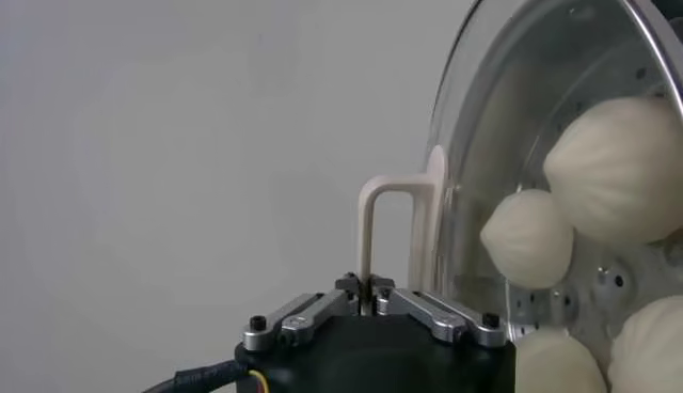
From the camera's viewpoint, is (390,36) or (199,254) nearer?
(390,36)

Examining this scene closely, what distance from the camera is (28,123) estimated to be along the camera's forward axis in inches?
20.97

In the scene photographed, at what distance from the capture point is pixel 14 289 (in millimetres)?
592

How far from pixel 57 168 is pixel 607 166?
68.8cm

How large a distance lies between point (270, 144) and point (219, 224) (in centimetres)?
15.7

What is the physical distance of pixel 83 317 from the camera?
605mm

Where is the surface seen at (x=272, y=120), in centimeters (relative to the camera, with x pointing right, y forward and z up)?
(-10.1, 51.4, 12.0)

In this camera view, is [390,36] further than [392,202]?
No

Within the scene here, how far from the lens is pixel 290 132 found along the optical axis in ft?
1.698

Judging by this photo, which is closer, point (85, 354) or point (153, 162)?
point (153, 162)

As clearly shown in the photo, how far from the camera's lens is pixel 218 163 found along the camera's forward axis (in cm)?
53.7

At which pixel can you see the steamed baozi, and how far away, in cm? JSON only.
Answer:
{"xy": [614, 160], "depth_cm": 17.9}

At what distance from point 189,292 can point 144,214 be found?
0.488 ft

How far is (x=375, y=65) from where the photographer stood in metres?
0.498

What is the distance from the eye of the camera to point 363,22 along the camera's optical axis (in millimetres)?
484

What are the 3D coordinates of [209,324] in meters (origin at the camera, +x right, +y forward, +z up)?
(-0.229, 0.610, -0.211)

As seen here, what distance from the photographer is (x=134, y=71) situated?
510 millimetres

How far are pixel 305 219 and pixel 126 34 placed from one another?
1.218ft
